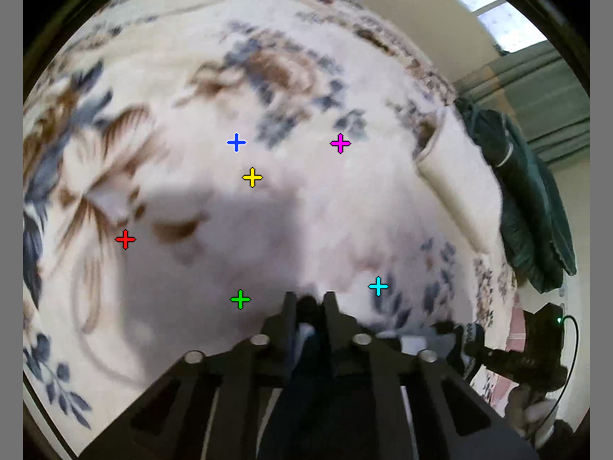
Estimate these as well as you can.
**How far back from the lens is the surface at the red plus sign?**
9.3 cm.

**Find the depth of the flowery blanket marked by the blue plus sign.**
14.2 cm.

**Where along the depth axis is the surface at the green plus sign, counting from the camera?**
12.2 cm.

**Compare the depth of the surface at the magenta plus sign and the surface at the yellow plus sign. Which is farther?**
The surface at the magenta plus sign.

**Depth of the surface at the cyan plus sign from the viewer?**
17.5 cm.

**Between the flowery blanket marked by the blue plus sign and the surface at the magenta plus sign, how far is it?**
10.2 cm.

